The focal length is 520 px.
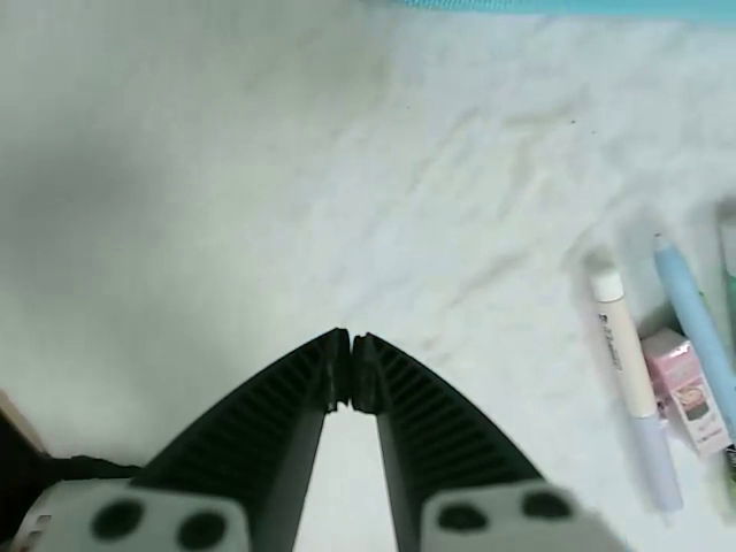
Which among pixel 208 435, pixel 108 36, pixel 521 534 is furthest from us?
pixel 108 36

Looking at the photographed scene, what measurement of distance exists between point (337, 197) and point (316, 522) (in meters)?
0.148

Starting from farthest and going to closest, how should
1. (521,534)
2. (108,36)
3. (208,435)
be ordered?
1. (108,36)
2. (208,435)
3. (521,534)

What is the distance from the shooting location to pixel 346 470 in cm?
22.9

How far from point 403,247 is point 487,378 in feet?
0.224

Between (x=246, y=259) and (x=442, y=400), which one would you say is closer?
(x=442, y=400)

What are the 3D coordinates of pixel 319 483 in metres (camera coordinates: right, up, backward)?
(-0.026, -0.091, -0.229)

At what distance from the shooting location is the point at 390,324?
0.210m

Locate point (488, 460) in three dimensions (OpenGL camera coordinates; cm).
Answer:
(1.9, -3.1, -8.9)

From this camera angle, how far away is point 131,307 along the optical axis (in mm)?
201

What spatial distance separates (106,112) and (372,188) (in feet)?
0.315

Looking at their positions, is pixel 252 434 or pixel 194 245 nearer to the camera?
pixel 252 434

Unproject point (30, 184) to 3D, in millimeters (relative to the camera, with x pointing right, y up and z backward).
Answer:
(-125, 33, -186)

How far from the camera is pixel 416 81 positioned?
18.4cm

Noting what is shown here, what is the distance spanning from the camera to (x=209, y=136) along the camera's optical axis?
185mm

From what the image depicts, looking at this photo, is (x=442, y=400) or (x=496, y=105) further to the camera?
(x=496, y=105)

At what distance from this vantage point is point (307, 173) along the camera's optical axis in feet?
0.626

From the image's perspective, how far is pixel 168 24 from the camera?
0.573 feet

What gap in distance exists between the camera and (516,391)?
0.222m

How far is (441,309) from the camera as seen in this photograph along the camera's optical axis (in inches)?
8.24

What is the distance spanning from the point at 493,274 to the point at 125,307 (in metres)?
0.144

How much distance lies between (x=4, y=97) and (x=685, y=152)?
0.809 feet

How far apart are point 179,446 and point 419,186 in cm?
13.2
